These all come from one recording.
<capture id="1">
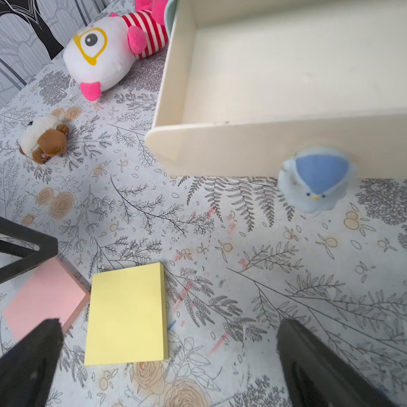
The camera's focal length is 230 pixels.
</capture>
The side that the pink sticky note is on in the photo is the left.
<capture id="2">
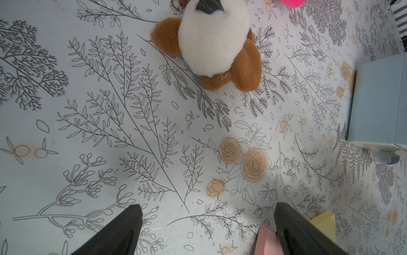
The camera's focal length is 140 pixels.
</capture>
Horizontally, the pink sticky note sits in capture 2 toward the right.
